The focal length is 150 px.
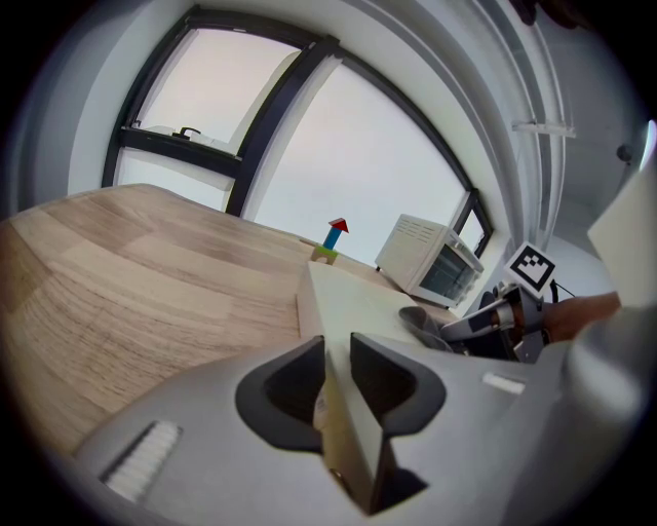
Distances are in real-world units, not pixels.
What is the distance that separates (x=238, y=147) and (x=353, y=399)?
98.5 centimetres

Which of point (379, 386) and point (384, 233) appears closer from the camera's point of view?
point (379, 386)

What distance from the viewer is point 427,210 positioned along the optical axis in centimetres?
110.8

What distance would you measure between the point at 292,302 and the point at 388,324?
13.6 cm

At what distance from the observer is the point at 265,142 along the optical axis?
0.562 meters

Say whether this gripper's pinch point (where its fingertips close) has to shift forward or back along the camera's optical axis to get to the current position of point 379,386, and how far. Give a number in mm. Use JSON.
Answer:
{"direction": "back", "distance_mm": 37}

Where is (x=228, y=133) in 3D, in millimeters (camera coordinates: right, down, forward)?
(-522, -654, 562)

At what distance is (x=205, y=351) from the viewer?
3.85 inches

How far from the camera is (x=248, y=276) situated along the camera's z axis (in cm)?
22.2

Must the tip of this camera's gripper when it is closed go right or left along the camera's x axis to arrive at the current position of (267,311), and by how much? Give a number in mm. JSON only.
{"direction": "left", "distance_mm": 87}

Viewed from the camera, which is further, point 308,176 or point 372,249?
point 372,249

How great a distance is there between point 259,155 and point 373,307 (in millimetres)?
766

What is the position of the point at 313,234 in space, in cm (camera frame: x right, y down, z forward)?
(-10.5, -16.1, 92.5)

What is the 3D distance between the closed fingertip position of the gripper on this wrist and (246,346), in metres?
0.093

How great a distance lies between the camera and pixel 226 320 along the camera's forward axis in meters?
0.138

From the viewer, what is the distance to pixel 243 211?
71.1 cm

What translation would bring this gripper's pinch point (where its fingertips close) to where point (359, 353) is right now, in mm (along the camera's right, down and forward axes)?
(12, 12, -12)

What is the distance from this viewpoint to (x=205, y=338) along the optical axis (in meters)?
0.108

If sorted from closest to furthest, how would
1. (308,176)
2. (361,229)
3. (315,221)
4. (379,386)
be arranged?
(379,386)
(308,176)
(315,221)
(361,229)

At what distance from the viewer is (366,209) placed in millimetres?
951

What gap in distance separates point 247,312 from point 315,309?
0.083 meters

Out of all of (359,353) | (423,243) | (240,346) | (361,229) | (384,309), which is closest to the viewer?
(359,353)

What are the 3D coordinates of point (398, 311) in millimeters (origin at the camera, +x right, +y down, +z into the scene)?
(100, 75, 211)

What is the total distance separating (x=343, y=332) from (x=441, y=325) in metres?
0.169

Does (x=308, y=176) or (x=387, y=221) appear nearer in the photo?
(x=308, y=176)

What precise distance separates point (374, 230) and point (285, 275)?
876 millimetres

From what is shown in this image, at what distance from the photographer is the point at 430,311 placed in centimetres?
47.6
